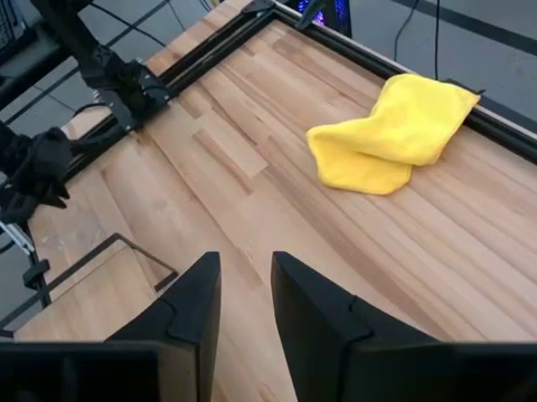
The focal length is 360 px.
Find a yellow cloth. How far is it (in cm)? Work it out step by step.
Pixel: (367, 150)
Endpoints: (321, 180), (462, 89)
Apparent size = √((462 - 321)² + (180 - 89)²) = 168 px
Real size ≈ 24.8 cm
Distance = focal length × real size / apparent size = 360 × 24.8 / 168 = 53.1 cm
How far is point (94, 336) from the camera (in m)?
0.43
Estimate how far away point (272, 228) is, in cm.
58.3
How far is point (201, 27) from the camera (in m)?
0.91
